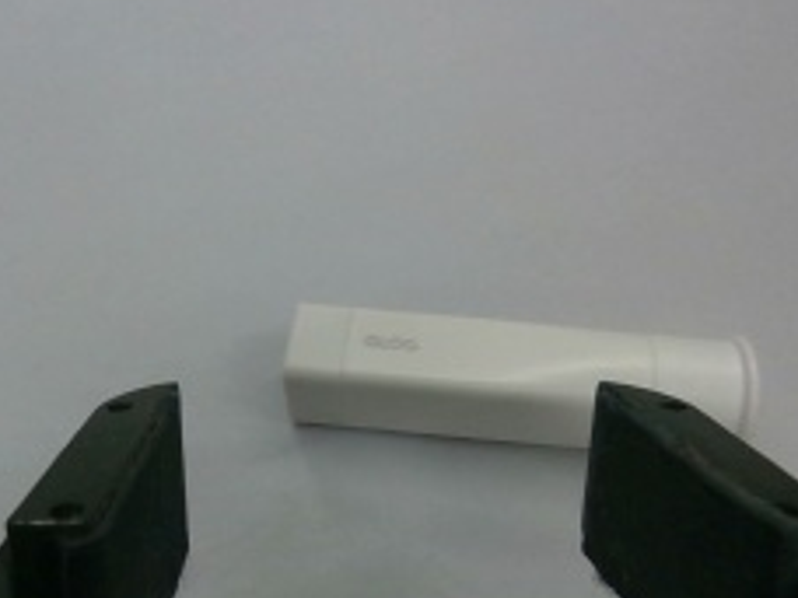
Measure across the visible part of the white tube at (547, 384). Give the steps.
True size ~ 8.8 cm
Endpoints: (288, 363), (752, 401)
Apparent size = sqrt((752 - 288)**2 + (401 - 363)**2) = 466 px
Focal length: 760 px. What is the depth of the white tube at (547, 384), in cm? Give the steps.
Distance from the camera = focal length * true size / apparent size = 760 * 8.8 / 466 = 14.4 cm
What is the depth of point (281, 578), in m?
0.148
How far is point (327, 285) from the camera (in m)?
0.190
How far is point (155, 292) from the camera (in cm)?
18.9
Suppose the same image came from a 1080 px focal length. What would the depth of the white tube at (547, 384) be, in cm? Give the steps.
Distance from the camera = focal length * true size / apparent size = 1080 * 8.8 / 466 = 20.4 cm
